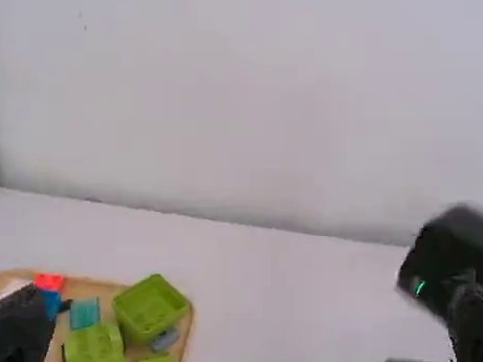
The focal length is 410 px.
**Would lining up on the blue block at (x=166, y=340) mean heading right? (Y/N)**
N

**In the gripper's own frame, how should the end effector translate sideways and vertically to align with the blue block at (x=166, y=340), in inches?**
left: 3.6, down: 12.0

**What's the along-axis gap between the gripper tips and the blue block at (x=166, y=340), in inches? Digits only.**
9.6

